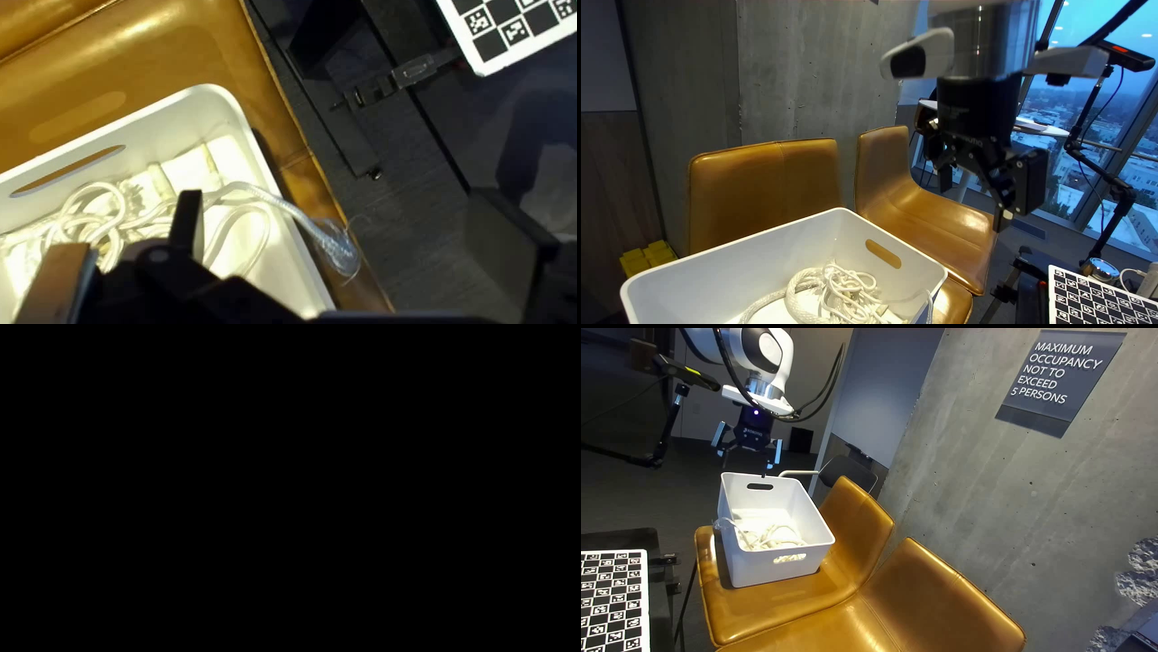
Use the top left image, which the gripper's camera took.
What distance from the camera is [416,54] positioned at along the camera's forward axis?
443 millimetres

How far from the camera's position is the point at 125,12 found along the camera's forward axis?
0.460 metres

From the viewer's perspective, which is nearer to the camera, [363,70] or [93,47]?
[93,47]

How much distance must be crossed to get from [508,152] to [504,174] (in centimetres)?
2.1

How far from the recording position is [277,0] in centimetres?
125.6

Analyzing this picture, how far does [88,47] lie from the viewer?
0.459 meters

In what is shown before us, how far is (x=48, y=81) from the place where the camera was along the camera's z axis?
458 mm

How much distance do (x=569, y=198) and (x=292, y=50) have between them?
31.45 inches

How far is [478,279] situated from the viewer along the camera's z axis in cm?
129.0

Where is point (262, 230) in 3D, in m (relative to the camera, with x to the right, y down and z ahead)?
(-0.026, 0.067, 0.478)

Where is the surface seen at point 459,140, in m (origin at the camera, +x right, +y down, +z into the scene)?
(0.157, -0.020, 0.466)

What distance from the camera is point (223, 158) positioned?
0.486 meters

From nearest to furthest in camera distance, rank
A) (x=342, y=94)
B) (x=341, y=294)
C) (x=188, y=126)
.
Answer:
(x=188, y=126) → (x=341, y=294) → (x=342, y=94)

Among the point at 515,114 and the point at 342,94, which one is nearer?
the point at 515,114

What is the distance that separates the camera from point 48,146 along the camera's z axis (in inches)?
18.20

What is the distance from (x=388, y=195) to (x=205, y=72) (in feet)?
2.866

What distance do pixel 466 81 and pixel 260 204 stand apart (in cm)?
22.6

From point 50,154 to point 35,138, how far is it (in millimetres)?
147

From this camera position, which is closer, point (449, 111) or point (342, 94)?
point (449, 111)

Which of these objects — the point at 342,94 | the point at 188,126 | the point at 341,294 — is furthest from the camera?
the point at 342,94

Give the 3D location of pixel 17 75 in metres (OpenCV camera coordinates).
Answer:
(-0.266, -0.085, 0.456)

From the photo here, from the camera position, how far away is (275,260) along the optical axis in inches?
18.76

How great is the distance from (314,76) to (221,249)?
2.666 ft
